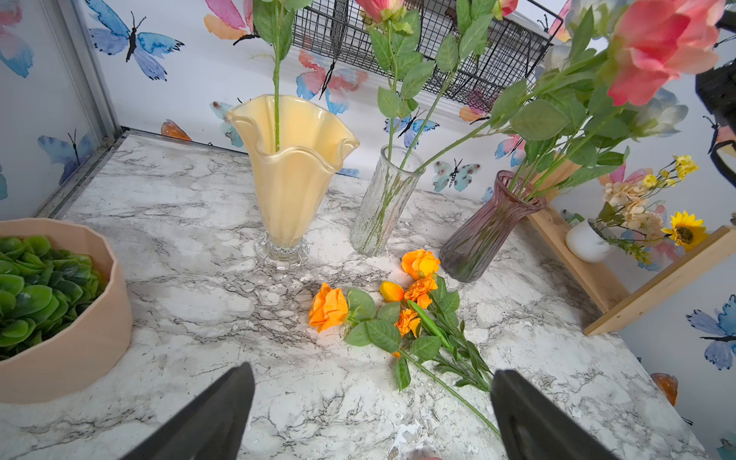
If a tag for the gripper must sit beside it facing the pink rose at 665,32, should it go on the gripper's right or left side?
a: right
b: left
a
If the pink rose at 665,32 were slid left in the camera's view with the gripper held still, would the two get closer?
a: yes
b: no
a
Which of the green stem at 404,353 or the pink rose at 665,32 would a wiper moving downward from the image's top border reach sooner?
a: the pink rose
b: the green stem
a
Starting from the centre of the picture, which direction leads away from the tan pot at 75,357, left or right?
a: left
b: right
b
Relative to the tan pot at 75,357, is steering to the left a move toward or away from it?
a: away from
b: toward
b
